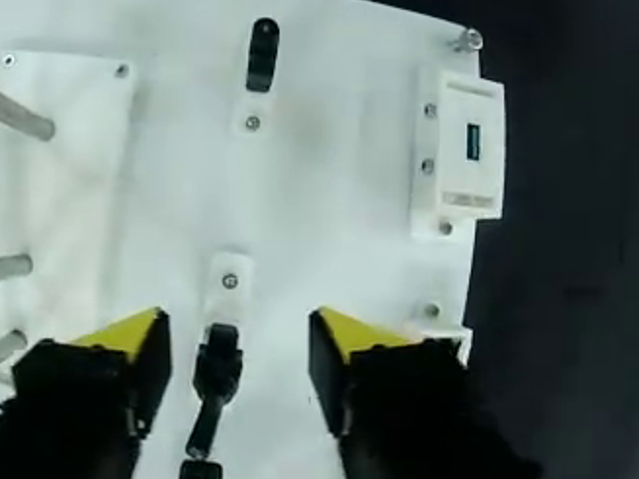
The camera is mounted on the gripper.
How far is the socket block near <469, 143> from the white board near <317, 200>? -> Looks like 5.7 cm.
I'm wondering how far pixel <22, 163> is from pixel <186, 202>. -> Somewhere around 6.5 cm.
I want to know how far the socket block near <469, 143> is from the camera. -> Roughly 13.4 cm.
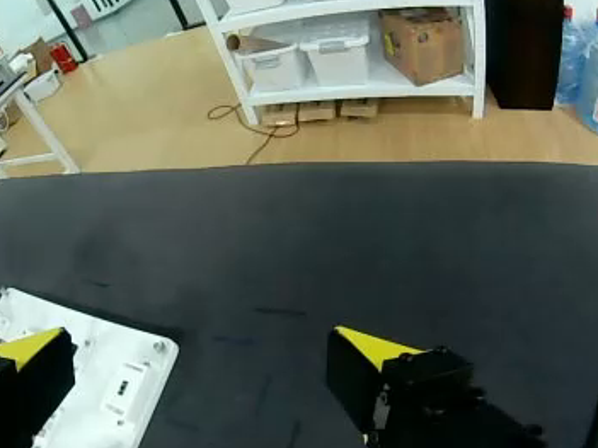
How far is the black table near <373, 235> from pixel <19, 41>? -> Looks like 447.4 cm.
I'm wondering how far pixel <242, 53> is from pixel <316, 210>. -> Somewhere around 128.6 cm.
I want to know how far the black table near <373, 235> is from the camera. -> Roughly 32.7 cm.
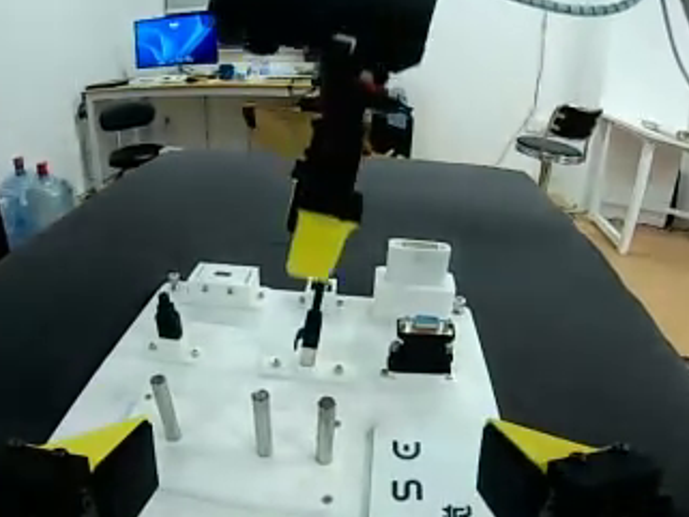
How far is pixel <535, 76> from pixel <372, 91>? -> Looks like 323.2 cm.
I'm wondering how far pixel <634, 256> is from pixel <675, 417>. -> Somewhere around 291.7 cm.
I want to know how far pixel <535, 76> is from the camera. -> Roughly 286.0 cm.
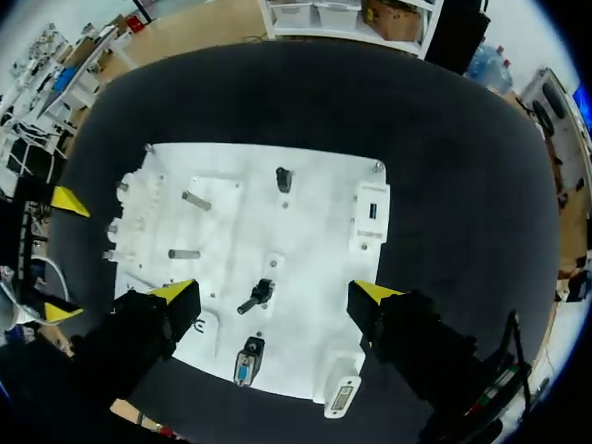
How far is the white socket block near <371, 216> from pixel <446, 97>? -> Looks like 23.6 cm.
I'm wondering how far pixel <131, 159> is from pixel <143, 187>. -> Somewhere around 10.6 cm.
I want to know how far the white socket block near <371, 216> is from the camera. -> Roughly 16.4 cm.
